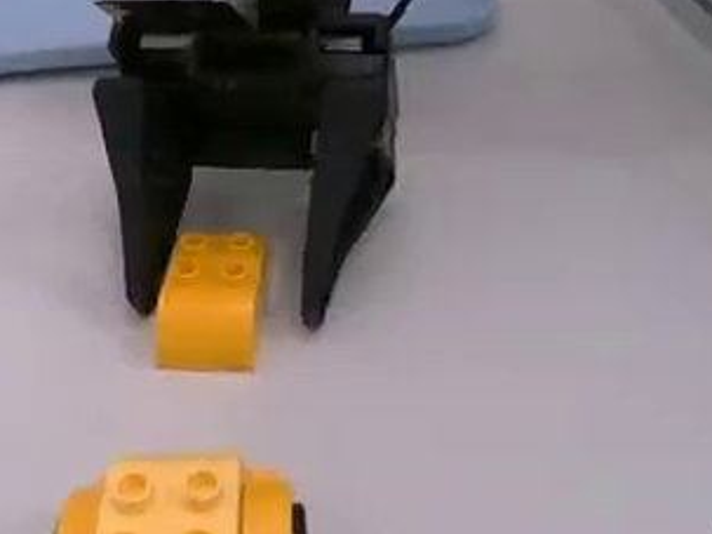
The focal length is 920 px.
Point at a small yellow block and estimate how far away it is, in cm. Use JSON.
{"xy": [212, 288], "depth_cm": 29.8}
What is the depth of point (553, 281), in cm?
32.7
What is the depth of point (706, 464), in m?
0.258
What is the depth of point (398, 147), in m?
0.408
